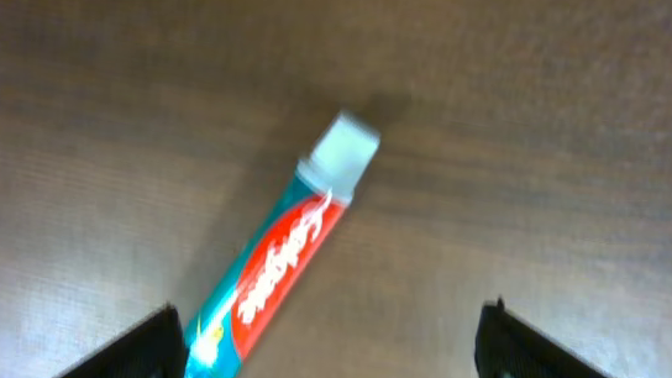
[request] Guess how far point column 153, row 213 is from the lens.
[reply] The depth is 0.156 meters.
[request] Tell me the distance from the camera to point column 332, row 69.
[reply] Close to 0.143 meters.
[request] Using depth, how far is point column 174, row 158 from point column 153, row 213?
[reply] approx 0.023 meters
[request] Point column 488, row 334 closer than point column 515, row 192?
[reply] yep
[request] Compute the depth of point column 198, row 106 in camera coordinates.
[reply] 0.148 meters or so.
[request] distance from point column 26, row 174 to point column 198, row 106?
[reply] 0.076 meters
[request] Give me the depth of point column 174, row 158.
[reply] I'd say 0.152 meters.
[request] Range to point column 26, row 174?
[reply] Around 0.156 meters.
